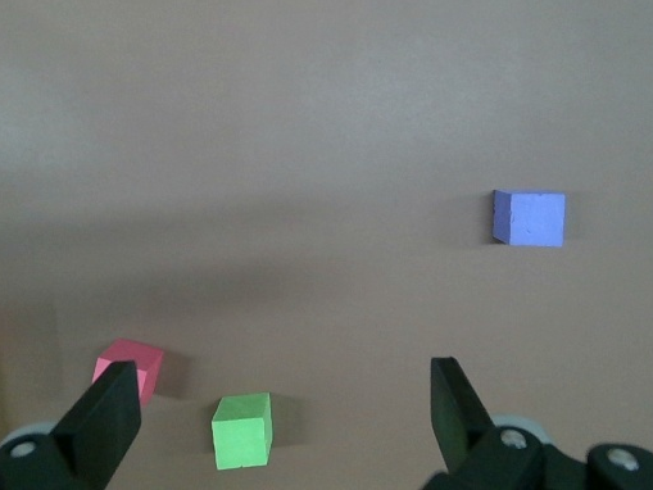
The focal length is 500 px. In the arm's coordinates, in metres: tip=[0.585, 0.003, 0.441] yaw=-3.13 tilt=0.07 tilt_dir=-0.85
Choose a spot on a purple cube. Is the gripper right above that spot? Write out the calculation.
Purple cube: pixel (530, 217)
Where the gripper would land: (322, 208)
Error right in the picture ~ 0.228 m
Error up in the picture ~ -0.005 m
Picture right, in the arm's axes = (cos(yaw), sin(yaw)) = (cos(-3.13), sin(-3.13)) = (-1.000, -0.012)
Picture up, in the arm's axes = (-sin(yaw), cos(yaw)) = (0.012, -1.000)
Move = error right * picture right + error up * picture up = 0.228 * (-1.000, -0.012) + (-0.005) * (0.012, -1.000) = (-0.228, 0.002) m
New position = tip + move = (0.585, 0.003) + (-0.228, 0.002) = (0.357, 0.005) m
Length of the move = sqrt((-0.228)**2 + 0.002**2) = 0.228 m
Lined up (within 0.02 m)? 0.228 >= 0.02, so no
